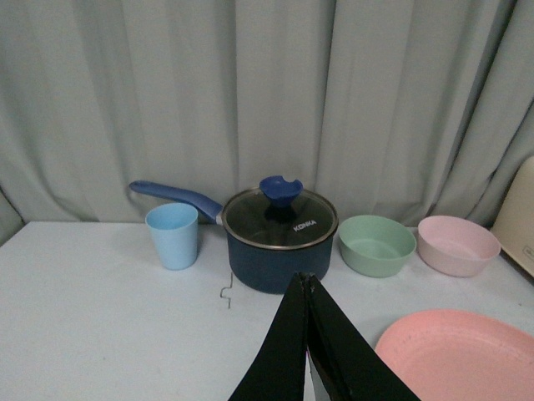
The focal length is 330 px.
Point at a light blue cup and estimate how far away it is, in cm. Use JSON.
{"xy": [173, 221], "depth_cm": 52.2}
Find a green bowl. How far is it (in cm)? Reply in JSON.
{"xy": [377, 244], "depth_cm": 57.0}
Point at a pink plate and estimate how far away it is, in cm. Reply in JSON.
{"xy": [451, 355], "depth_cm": 37.7}
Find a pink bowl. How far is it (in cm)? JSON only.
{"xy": [456, 246], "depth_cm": 56.8}
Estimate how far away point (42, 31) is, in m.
0.415
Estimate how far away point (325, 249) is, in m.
0.460
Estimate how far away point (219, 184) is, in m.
0.551
